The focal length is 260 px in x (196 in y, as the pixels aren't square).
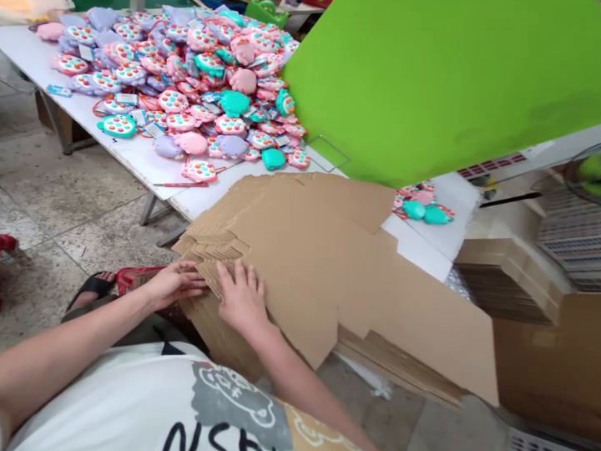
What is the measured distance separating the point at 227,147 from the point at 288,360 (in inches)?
23.68

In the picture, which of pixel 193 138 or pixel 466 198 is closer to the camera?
pixel 193 138

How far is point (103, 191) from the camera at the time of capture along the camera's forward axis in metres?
1.091

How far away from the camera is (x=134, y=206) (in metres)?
1.147

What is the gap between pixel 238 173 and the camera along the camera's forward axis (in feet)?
2.335

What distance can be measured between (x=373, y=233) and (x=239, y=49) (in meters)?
0.770

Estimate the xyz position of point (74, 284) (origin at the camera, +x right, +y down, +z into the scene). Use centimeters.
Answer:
(-96.9, 35.4, 95.9)

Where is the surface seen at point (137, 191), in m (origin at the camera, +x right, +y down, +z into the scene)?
(-0.841, -0.231, 1.172)

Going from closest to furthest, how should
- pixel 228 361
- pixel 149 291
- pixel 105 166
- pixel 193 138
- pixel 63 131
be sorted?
1. pixel 149 291
2. pixel 228 361
3. pixel 193 138
4. pixel 63 131
5. pixel 105 166

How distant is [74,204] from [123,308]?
108.1 centimetres

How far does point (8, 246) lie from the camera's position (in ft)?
2.674

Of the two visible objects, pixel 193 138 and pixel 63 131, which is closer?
pixel 193 138

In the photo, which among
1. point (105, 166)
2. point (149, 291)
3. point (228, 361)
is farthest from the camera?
point (105, 166)

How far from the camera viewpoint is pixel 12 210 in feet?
2.789

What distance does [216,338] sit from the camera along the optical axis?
52.8 cm

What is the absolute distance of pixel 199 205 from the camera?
0.606 meters

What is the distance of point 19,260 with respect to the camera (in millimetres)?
853

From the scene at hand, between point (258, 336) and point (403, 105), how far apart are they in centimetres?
71.9

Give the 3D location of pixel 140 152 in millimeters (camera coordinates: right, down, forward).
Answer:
(-403, -245, 558)

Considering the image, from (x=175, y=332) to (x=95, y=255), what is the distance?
0.869 meters

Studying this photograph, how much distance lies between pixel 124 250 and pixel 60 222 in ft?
1.156

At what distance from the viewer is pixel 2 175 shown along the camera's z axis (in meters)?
0.834
